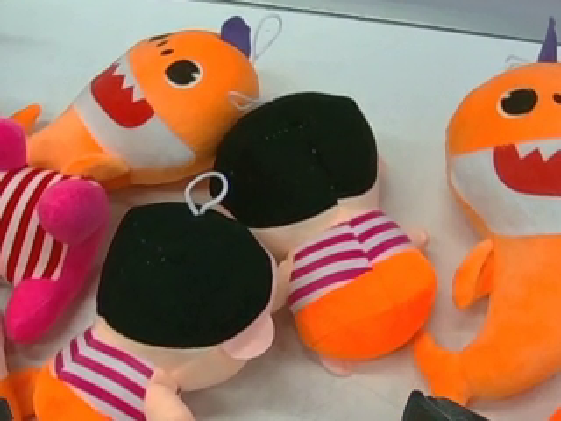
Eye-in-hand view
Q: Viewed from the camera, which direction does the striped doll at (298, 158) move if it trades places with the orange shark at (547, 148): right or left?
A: right
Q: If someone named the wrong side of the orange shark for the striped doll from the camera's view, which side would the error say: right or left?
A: right
